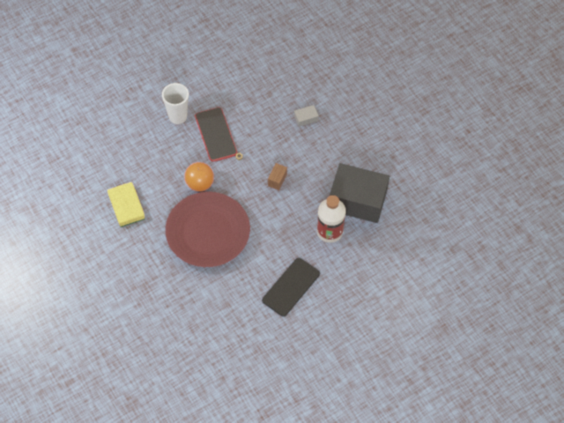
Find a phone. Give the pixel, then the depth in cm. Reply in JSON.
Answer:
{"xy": [291, 286], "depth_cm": 289.6}

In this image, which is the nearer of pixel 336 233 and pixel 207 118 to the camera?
pixel 336 233

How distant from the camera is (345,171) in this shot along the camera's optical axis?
296.6 centimetres

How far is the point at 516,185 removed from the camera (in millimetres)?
3042

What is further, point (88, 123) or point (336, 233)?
point (88, 123)

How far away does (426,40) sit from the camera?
10.667 feet

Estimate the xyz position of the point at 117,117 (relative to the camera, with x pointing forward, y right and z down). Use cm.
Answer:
(312.8, -42.4, -24.2)

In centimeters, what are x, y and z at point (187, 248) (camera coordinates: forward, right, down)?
(294.4, -23.0, 8.9)

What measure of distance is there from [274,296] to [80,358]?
1.559 ft

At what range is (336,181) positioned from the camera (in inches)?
116.19

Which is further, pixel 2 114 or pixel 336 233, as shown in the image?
pixel 2 114

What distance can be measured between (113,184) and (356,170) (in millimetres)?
609

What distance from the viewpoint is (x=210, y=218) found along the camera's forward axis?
2.985 meters

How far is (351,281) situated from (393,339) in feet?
0.582

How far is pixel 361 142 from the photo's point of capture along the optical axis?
10.166 ft

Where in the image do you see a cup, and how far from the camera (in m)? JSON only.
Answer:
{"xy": [176, 102], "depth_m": 3.115}

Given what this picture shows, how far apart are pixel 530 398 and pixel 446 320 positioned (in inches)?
10.40

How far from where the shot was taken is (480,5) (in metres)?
3.309

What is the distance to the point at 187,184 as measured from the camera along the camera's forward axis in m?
2.999
